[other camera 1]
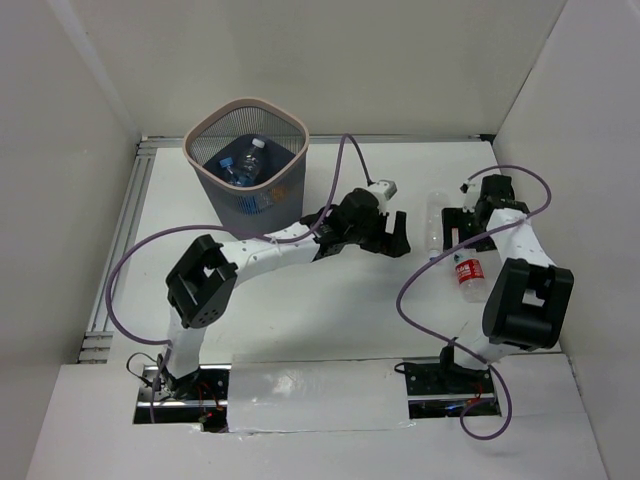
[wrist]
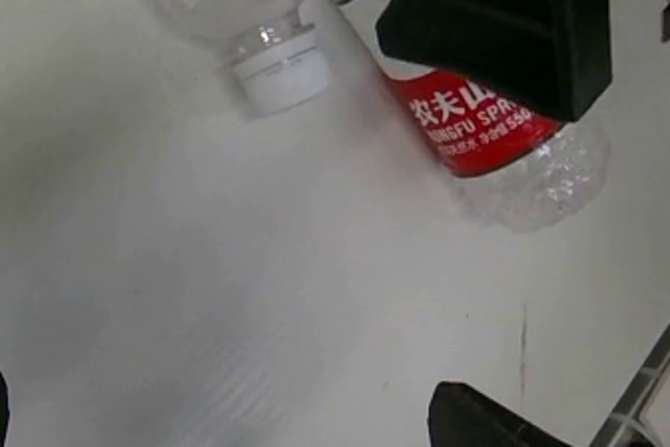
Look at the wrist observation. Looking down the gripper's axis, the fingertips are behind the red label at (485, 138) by 168 mm.
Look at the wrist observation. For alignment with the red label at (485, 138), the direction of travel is right.
